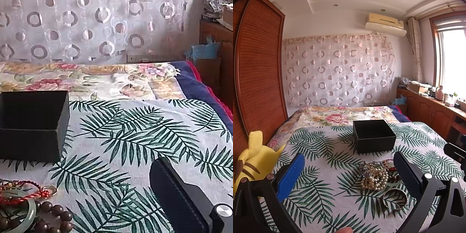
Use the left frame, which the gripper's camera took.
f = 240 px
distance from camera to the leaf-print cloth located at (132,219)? 0.25 m
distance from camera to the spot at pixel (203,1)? 2.01 m
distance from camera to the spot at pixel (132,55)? 2.24 m
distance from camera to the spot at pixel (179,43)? 2.20 m
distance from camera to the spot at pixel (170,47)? 2.21 m
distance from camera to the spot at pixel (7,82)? 1.28 m
